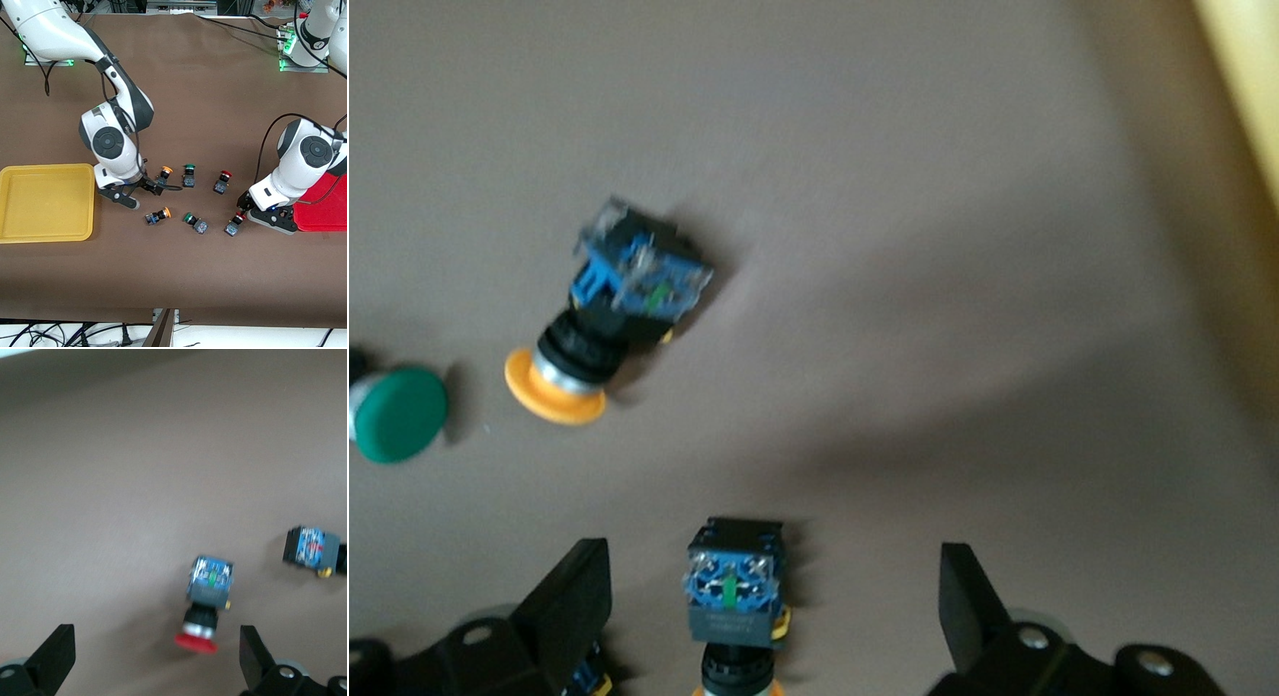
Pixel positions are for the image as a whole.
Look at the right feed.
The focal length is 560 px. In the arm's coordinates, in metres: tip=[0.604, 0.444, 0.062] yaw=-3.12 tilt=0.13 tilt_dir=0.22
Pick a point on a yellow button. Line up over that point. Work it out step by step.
Yellow button: pixel (735, 595)
Spot straight below the gripper: (809, 473)
Gap right in the image ~ -0.025 m
Gap up in the image ~ -0.037 m
Image right, in the arm's axes = (cos(yaw), sin(yaw)) = (cos(-3.12), sin(-3.12)) = (-1.000, -0.022)
Image up, in the arm's axes = (-sin(yaw), cos(yaw)) = (0.022, -1.000)
Move = gap right * image right + gap up * image up = -0.025 * (-1.000, -0.022) + (-0.037) * (0.022, -1.000) = (0.024, 0.038) m
New position = tip + move = (0.604, 0.444) + (0.024, 0.038) = (0.628, 0.482) m
Distance to move = sqrt(0.024**2 + 0.038**2) = 0.045 m
Lined up already (within 0.02 m)? 0.045 >= 0.02, so no
